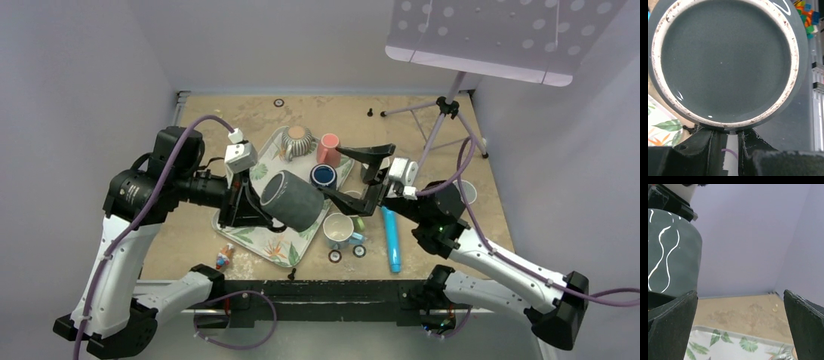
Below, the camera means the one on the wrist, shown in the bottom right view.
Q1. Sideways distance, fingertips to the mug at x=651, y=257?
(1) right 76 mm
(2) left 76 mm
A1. 2

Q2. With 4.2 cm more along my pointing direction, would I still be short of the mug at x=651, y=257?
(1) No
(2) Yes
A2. 1

